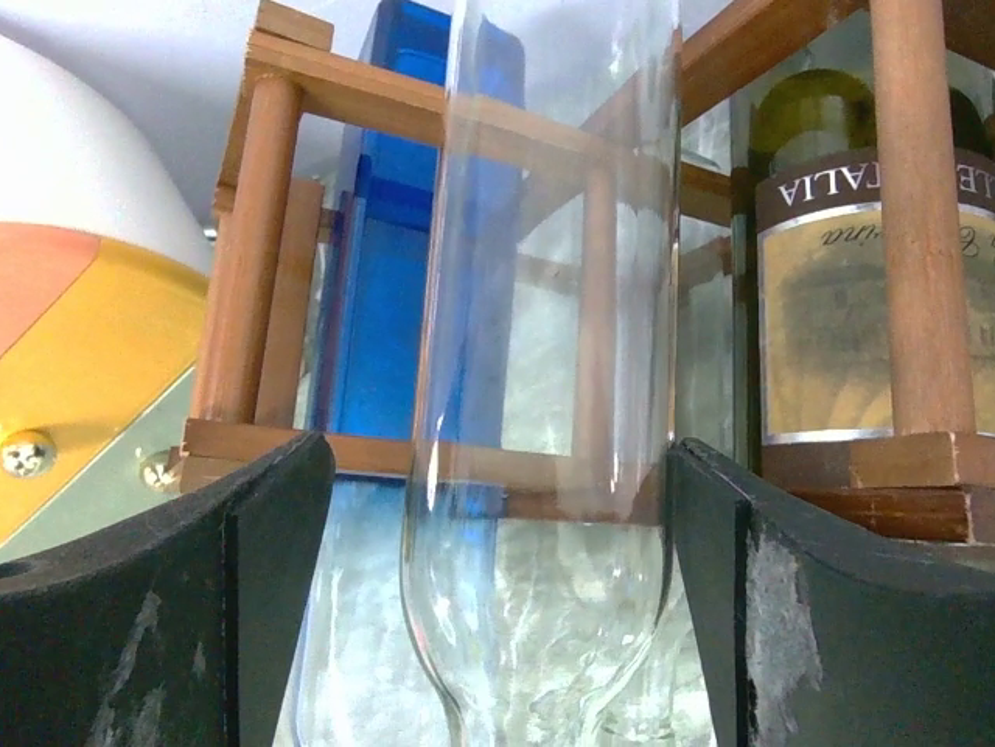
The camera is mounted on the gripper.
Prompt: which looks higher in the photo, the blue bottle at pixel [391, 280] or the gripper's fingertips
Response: the blue bottle at pixel [391, 280]

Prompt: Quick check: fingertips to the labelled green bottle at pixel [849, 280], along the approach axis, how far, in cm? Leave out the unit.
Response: 4.2

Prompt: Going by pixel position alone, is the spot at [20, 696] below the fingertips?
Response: yes

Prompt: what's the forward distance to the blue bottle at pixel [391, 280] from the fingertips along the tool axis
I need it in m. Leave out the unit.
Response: 0.105

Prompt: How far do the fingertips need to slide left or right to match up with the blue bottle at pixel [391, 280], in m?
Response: 0.045 to the left

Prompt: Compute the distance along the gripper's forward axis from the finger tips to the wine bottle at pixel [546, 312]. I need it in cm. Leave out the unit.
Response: 2.1

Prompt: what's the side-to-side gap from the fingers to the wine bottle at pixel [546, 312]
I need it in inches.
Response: 0.4 to the right

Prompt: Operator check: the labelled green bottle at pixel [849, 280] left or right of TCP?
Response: right

